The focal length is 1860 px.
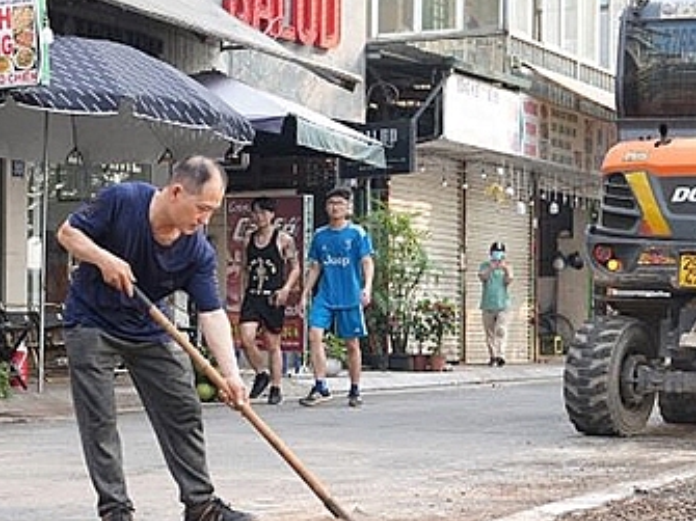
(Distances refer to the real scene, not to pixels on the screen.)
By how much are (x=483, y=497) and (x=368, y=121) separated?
17185 mm

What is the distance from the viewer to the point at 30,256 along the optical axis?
62.1 ft

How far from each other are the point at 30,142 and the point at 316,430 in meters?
5.98

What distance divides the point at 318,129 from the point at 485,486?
9998 millimetres

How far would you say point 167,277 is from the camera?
7.37 metres

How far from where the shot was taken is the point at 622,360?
13064 mm

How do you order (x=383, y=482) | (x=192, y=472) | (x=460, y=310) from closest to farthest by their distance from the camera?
(x=192, y=472) → (x=383, y=482) → (x=460, y=310)

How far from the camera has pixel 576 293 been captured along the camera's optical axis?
35504mm

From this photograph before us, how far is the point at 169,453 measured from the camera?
757 centimetres

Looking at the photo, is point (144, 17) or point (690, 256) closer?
point (690, 256)

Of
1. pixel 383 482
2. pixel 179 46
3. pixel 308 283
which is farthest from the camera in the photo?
pixel 179 46

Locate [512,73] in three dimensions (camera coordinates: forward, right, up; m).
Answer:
(29.17, 2.52, 2.88)

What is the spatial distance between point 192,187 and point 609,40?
91.4ft

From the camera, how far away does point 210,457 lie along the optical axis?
1096cm

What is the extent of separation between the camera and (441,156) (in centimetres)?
2822

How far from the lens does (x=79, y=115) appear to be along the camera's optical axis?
672 inches

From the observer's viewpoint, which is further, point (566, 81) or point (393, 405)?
point (566, 81)

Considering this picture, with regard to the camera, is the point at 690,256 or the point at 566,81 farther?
the point at 566,81

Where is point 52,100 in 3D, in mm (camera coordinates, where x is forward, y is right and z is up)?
(14982, -2382, 1295)

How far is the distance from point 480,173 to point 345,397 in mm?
12376

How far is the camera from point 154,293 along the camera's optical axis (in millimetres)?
7465

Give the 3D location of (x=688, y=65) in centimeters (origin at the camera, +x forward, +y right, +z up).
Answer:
(1355, 241, 139)

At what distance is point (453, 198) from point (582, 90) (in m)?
3.54
